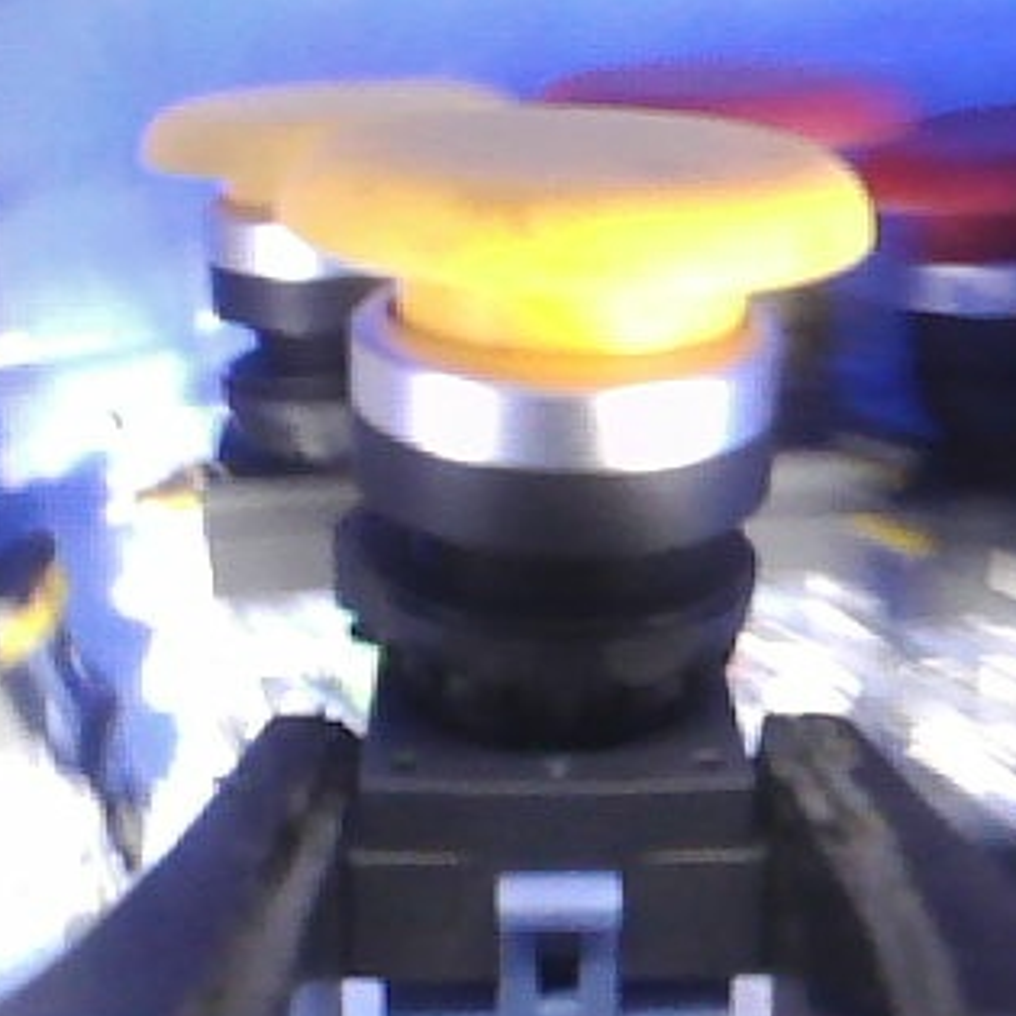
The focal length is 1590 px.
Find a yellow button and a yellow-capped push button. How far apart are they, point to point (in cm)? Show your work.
Yellow button: at (527, 227), depth ≈ 9.7 cm
Yellow-capped push button: at (240, 140), depth ≈ 14.8 cm
Difference across the image ≈ 3.2 cm
Depth difference = 14.8 − 9.7 = 5.1 cm
Straight-line distance = √(difference across the image² + depth difference²) = √(3.2² + 5.1²) = 6.0 cm
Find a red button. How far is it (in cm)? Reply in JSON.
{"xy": [827, 108], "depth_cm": 15.8}
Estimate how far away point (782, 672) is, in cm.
17.9
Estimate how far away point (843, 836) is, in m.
0.099
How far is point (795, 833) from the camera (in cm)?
10.5
